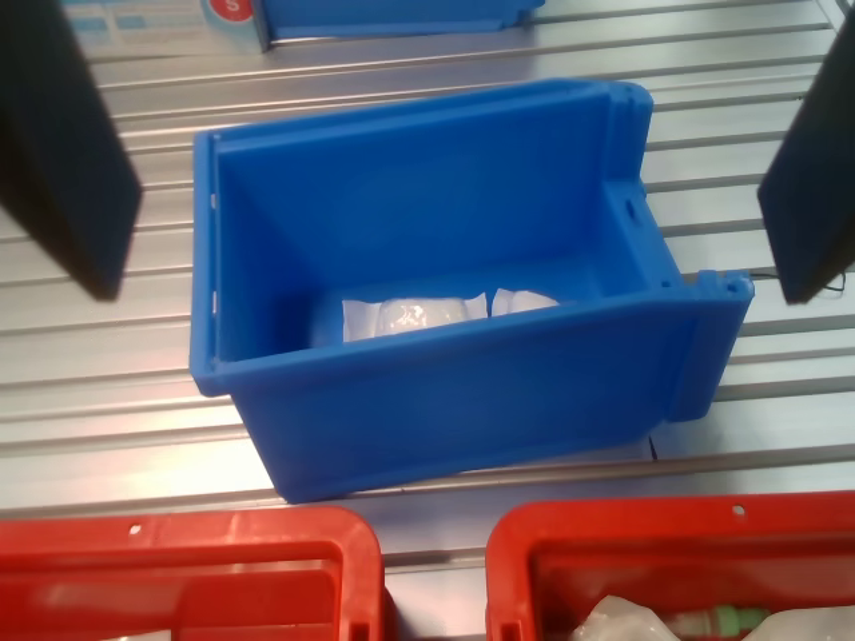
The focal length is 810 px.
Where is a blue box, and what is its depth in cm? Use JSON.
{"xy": [441, 401], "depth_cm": 36.0}
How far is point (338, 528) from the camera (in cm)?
32.1
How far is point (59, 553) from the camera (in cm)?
31.8
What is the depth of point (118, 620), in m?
0.366
